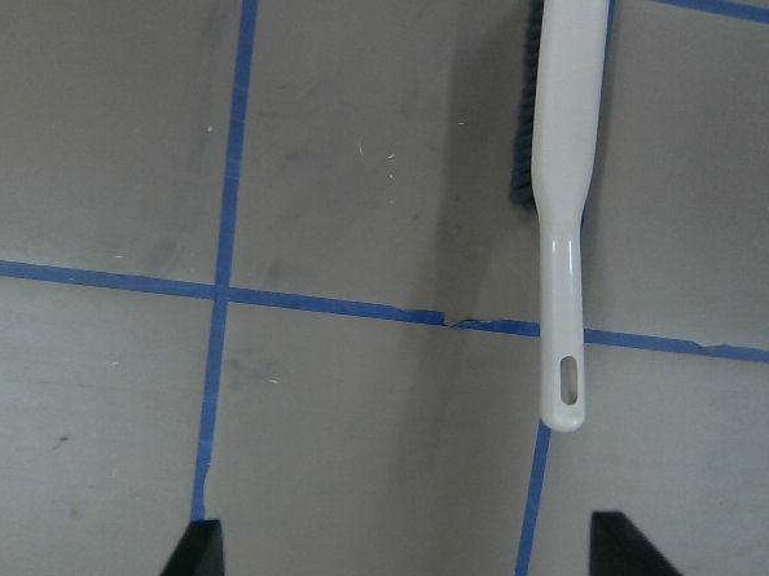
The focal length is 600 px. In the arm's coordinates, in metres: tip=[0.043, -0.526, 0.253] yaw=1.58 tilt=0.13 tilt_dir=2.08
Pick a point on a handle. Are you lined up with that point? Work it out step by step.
Handle: pixel (563, 335)
Going straight down, the gripper lands at: (338, 381)
Error right in the picture ≈ 0.125 m
Error up in the picture ≈ 0.035 m
Picture right, in the arm's axes = (cos(yaw), sin(yaw)) = (cos(1.58), sin(1.58)) = (-0.009, 1.000)
Picture up, in the arm's axes = (-sin(yaw), cos(yaw)) = (-1.000, -0.009)
Move = error right × picture right + error up × picture up = 0.125 × (-0.009, 1.000) + 0.035 × (-1.000, -0.009) = (-0.036, 0.125) m
Target = tip + move = (0.043, -0.526) + (-0.036, 0.125) = (0.007, -0.401) m
Length of the move = √((-0.036)² + 0.125²) = 0.130 m
Lined up (within 0.02 m)? 0.130 ≥ 0.02, so no
